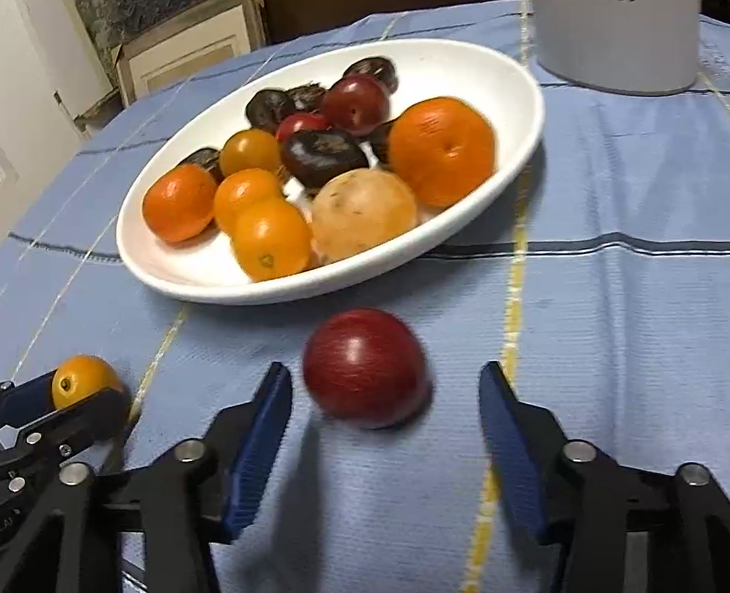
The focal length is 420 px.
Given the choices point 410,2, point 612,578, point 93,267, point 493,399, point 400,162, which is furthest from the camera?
point 410,2

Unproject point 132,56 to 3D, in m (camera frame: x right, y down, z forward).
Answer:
(-0.827, -0.811, 1.099)

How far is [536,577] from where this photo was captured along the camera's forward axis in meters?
0.09

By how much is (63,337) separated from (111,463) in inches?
4.82

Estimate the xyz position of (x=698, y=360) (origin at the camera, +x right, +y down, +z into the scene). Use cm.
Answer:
(11.7, 2.5, 11.1)

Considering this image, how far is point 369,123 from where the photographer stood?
0.23 m

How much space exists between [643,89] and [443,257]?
0.20 metres

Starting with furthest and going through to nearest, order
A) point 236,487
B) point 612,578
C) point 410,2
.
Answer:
1. point 410,2
2. point 236,487
3. point 612,578

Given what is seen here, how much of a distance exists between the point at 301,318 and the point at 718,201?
209 millimetres

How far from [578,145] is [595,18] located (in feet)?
0.33

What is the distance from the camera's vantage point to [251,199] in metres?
0.18

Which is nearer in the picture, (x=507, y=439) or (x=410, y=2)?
(x=507, y=439)

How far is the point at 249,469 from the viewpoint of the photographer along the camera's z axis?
0.271ft

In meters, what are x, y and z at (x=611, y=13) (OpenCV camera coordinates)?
(0.156, -0.178, 0.183)

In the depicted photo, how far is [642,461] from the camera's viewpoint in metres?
0.10

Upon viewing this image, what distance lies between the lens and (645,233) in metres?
0.15

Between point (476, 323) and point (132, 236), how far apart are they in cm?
18.6

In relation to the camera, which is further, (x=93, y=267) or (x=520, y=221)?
(x=93, y=267)

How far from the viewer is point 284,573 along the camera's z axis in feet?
0.37

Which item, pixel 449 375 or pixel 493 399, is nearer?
pixel 493 399

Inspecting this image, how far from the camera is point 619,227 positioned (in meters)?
0.15

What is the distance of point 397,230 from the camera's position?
0.15 metres

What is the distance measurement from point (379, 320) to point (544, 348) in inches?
2.40
